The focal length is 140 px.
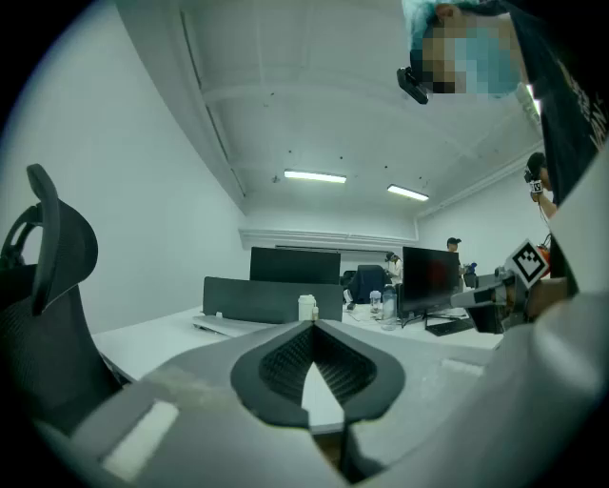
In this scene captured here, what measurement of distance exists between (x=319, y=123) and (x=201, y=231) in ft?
8.524

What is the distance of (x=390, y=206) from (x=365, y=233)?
133.2 centimetres

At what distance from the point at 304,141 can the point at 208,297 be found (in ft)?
9.464

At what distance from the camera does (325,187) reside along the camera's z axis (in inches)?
137.68

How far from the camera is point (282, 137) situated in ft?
7.591

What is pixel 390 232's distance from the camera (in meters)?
3.570

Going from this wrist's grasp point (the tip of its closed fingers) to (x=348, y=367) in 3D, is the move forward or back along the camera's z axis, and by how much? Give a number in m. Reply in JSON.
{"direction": "back", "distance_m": 0.048}

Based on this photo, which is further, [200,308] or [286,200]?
[286,200]

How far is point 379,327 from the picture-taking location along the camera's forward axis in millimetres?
729

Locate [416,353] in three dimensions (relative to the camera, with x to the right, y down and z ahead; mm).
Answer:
(47, 46, 44)

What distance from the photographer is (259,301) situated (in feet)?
2.417

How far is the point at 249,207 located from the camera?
3.701 meters

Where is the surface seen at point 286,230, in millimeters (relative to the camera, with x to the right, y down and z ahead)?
(-471, -393, 3394)

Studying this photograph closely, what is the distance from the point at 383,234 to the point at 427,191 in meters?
1.716

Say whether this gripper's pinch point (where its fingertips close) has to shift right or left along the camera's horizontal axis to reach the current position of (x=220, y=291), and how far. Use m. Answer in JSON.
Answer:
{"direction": "left", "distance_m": 0.498}

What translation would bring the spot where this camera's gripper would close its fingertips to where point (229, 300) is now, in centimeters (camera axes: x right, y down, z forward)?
(-43.8, 25.0, 61.1)

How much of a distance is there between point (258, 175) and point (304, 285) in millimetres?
3386

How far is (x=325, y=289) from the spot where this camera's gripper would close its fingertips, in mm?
702

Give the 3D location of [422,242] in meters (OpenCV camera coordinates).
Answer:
(3.167, -0.111, 3.314)

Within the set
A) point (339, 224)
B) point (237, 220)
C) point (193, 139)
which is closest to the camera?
point (193, 139)

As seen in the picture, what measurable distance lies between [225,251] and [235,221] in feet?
2.748

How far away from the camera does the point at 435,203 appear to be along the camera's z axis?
2924mm

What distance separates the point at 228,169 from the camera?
8.787 feet

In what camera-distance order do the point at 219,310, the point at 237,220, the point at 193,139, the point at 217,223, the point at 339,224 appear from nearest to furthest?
the point at 219,310 → the point at 193,139 → the point at 217,223 → the point at 237,220 → the point at 339,224

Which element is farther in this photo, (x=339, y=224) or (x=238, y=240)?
(x=339, y=224)

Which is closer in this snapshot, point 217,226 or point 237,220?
point 217,226

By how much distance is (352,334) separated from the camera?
7.7 cm
